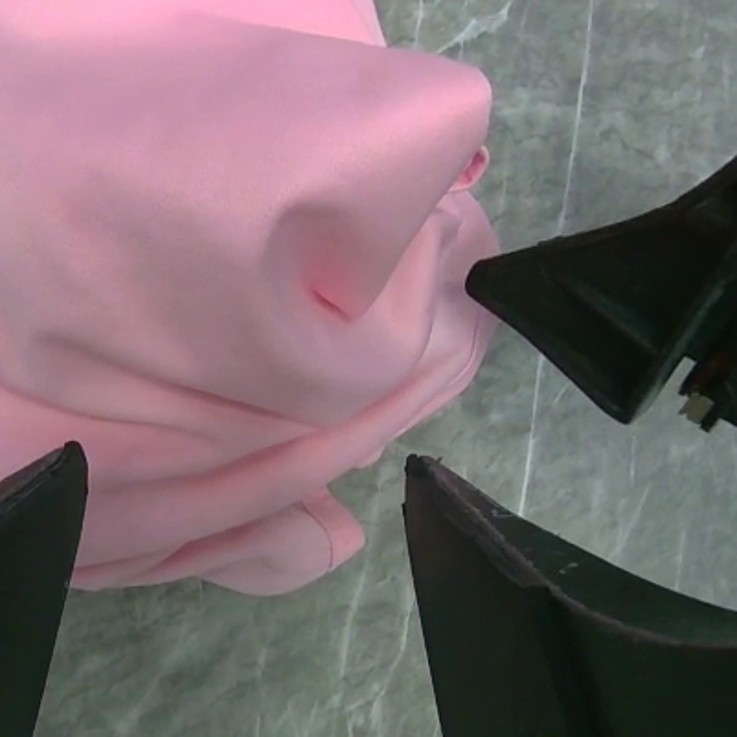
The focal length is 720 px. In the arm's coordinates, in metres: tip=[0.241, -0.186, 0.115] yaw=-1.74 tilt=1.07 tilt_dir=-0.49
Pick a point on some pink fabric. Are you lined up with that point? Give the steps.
Pink fabric: pixel (120, 193)
Where the gripper would land if lowered straight down: (143, 462)
Gap right in the image ≈ -0.023 m
Gap up in the image ≈ 0.059 m
Image right, in the arm's axes = (cos(yaw), sin(yaw)) = (cos(-1.74), sin(-1.74)) = (-0.168, -0.986)
Image up, in the arm's axes = (-sin(yaw), cos(yaw)) = (0.986, -0.168)
Move = gap right × image right + gap up × image up = -0.023 × (-0.168, -0.986) + 0.059 × (0.986, -0.168) = (0.062, 0.013) m
New position = tip + move = (0.241, -0.186) + (0.062, 0.013) = (0.303, -0.173) m
Length of the move = √(0.062² + 0.013²) = 0.063 m
Lined up (within 0.02 m)? 0.063 ≥ 0.02, so no
